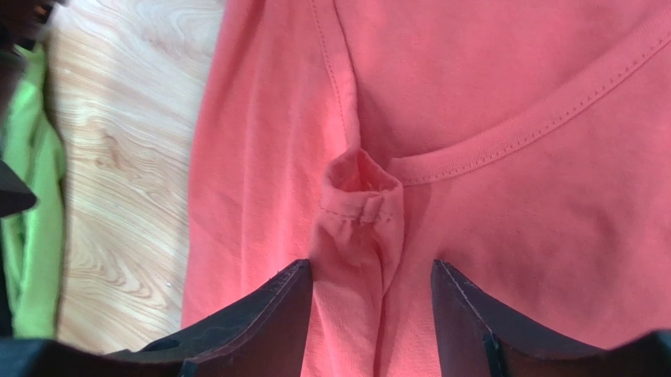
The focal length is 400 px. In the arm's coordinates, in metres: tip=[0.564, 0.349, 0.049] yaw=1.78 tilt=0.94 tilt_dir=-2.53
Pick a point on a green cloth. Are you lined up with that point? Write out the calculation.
Green cloth: pixel (32, 231)
Going straight down, the gripper lands at: (381, 265)
Offset right in the picture: about -0.274 m
Offset up in the picture: about 0.006 m
Picture right, in the arm's axes = (cos(yaw), sin(yaw)) = (cos(1.78), sin(1.78)) = (-0.208, 0.978)
Picture up, in the arm's axes = (-sin(yaw), cos(yaw)) = (-0.978, -0.208)
Move = offset right * picture right + offset up * picture up = -0.274 * (-0.208, 0.978) + 0.006 * (-0.978, -0.208) = (0.051, -0.269) m
Goal = tip + move = (0.564, 0.349) + (0.051, -0.269) = (0.615, 0.080) m
Distance to move = sqrt(0.051^2 + (-0.269)^2) = 0.274 m
Lined up (within 0.02 m)? 0.274 >= 0.02, so no
